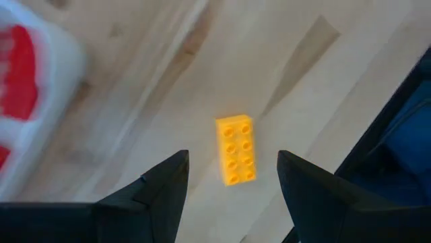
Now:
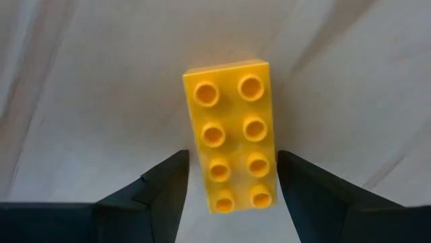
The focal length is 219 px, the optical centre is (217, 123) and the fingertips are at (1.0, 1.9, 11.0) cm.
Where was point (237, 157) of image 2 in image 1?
[239, 158]
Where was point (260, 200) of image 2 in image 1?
[249, 176]
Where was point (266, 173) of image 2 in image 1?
[251, 163]
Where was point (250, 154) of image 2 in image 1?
[244, 156]
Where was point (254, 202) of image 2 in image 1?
[247, 177]
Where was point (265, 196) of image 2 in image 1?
[251, 174]
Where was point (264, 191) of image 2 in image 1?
[250, 172]
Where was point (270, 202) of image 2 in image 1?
[253, 177]
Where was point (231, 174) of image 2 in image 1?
[237, 165]
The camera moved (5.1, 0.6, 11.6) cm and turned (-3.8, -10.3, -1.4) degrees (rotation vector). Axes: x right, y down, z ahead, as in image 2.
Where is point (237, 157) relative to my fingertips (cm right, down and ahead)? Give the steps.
Match in image 1: (239, 158)
Lens distortion: small
Without the rotation = (239, 158) rotated by (3.8, 10.3, 1.4) degrees = (279, 145)
Disparity in x = 279 - 237 = 42 px
Pixels from centre = 279 - 217 = 62 px
Depth = (focal length * move right - pixels from centre * move ahead) / disparity = (219 * 5.1 - 62 * 11.6) / 42 = (1116.9 - 719.2) / 42 = 397.7 / 42 = 9.5 cm
Right of the camera = (x - centre x) * depth / focal length = (237 - 217) * 9.5 / 219 = 0.9 cm
Down from the camera = (y - centre y) * depth / focal length = (157 - 123) * 9.5 / 219 = 1.5 cm
Offset = (right, down, depth) - fingertips = (0.9, 1.5, 9.5) - (1.0, 1.9, 11.0) = (-0.1, -0.4, -1.5) cm
Is that point where the fingertips would close? yes
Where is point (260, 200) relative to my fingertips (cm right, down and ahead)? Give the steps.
Match in image 1: (249, 176)
Lens distortion: small
Without the rotation = (249, 176) rotated by (3.8, 10.3, 1.4) degrees = (289, 164)
Disparity in y = 164 - 200 = -36 px
Pixels from centre = 164 - 123 = 41 px
Depth = (focal length * move down - pixels from centre * move ahead) / disparity = (219 * 0.6 - 41 * 11.6) / (-36) = (131.4 - 475.6) / (-36) = -344.2 / (-36) = 9.6 cm
Right of the camera = (x - centre x) * depth / focal length = (260 - 217) * 9.6 / 219 = 1.9 cm
Down from the camera = (y - centre y) * depth / focal length = (200 - 123) * 9.6 / 219 = 3.4 cm
Offset = (right, down, depth) - fingertips = (1.9, 3.4, 9.6) - (1.0, 1.9, 11.0) = (0.9, 1.5, -1.4) cm
Is that point where the fingertips would close? yes
